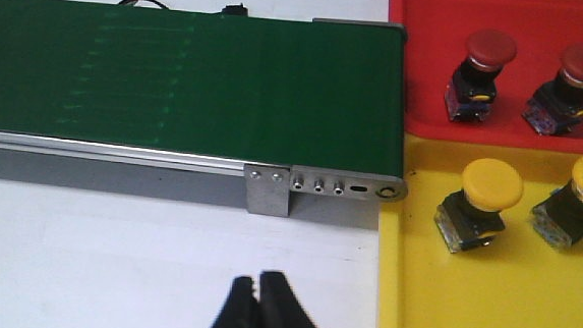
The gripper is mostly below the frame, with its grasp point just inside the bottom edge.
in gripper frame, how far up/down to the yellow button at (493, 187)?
Down: 4.8 cm.

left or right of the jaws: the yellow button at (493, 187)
Right.

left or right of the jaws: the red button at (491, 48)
Right.

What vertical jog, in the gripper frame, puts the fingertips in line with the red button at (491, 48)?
Up: 2.7 cm.

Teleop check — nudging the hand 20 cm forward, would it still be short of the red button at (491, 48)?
Yes.

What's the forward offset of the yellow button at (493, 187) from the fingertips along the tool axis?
Roughly 20.1 cm.

